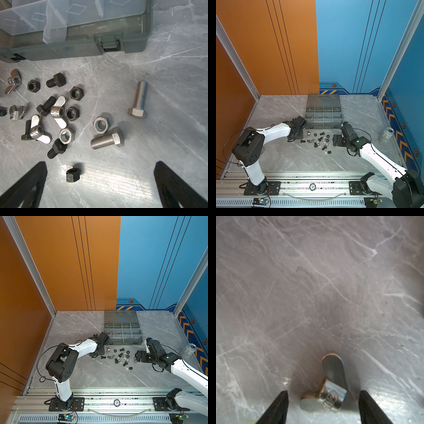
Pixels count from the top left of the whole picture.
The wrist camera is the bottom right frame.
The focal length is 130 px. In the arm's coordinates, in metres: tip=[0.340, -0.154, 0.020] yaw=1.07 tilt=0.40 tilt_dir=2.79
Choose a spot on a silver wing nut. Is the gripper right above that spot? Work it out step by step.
Silver wing nut: at (329, 391)
Going straight down, the gripper lands at: (322, 399)
Error right in the image ≈ 0.006 m
Error up in the image ≈ 0.006 m
Image right, in the arm's axes = (cos(yaw), sin(yaw)) = (cos(1.07), sin(1.07)) = (0.480, 0.877)
Image up, in the arm's axes = (-sin(yaw), cos(yaw)) = (-0.877, 0.480)
Move = error right × image right + error up × image up = 0.006 × (0.480, 0.877) + 0.006 × (-0.877, 0.480) = (-0.002, 0.008) m
Goal = tip + move = (0.340, -0.154) + (-0.002, 0.008) = (0.338, -0.146) m
Length of the move = √((-0.002)² + 0.008²) = 0.008 m
Lined up (within 0.02 m)? 0.008 < 0.02, so yes
